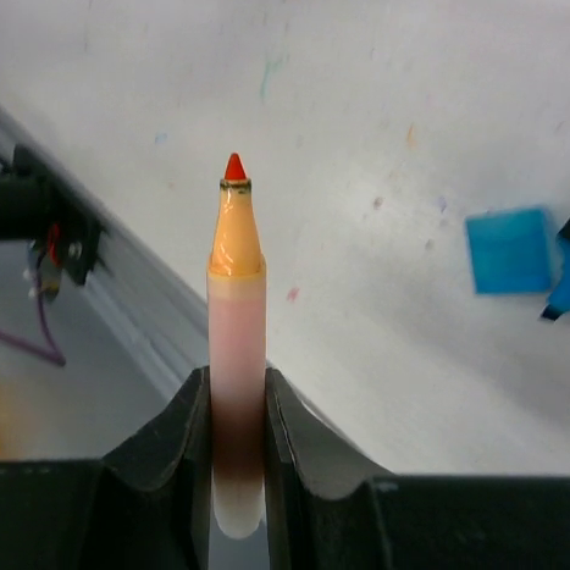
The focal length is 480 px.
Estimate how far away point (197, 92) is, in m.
0.31
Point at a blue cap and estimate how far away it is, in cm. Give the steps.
Pixel: (508, 241)
Edge pixels: (506, 212), (515, 293)
Apparent span = √((515 − 506)² + (293 − 212)²) = 81 px
Physical span ≈ 3.1 cm
Distance = focal length × physical span / apparent span = 480 × 3.1 / 81 = 18.4 cm
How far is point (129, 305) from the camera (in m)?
0.39
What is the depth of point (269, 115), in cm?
26.4
